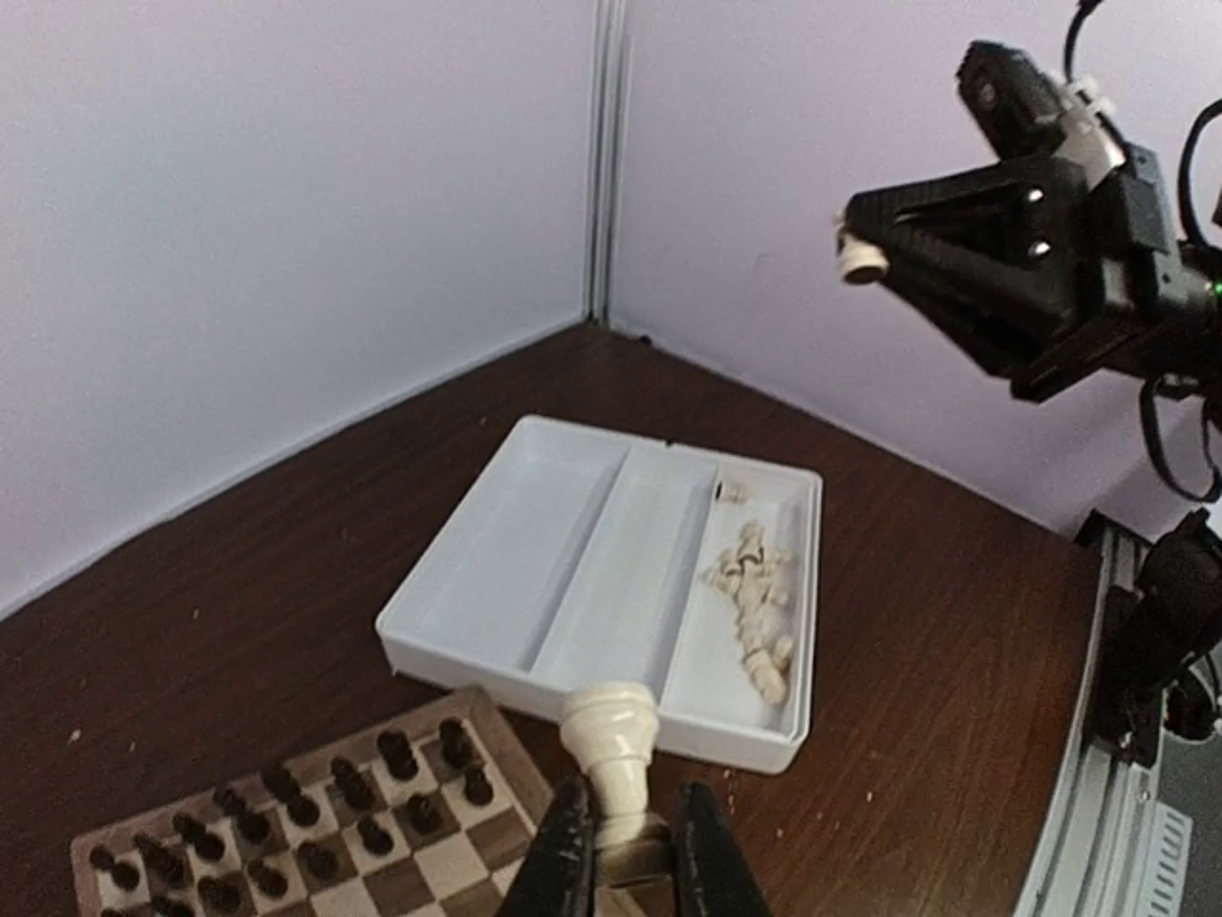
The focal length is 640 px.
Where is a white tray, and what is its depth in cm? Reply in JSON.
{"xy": [558, 583], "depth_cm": 47.4}
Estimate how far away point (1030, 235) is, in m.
0.173
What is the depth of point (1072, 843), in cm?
30.5
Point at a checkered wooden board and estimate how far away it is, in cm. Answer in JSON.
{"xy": [451, 870], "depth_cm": 27.6}
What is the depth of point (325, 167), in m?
0.512
